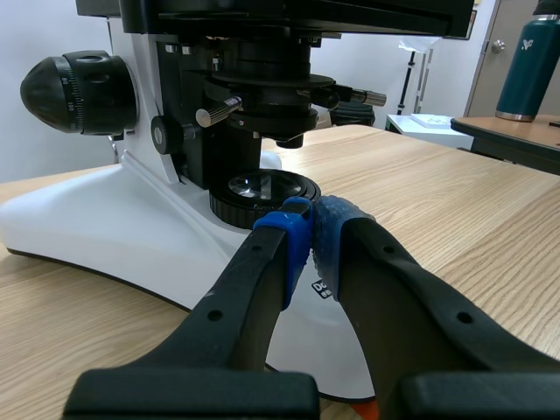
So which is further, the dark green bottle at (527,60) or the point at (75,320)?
The dark green bottle at (527,60)
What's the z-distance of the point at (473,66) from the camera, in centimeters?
268.1 cm
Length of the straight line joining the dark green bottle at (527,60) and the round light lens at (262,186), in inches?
41.8 in
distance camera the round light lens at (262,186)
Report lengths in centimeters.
19.7 cm
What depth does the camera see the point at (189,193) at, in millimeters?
217 mm
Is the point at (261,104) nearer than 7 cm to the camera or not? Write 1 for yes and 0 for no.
0
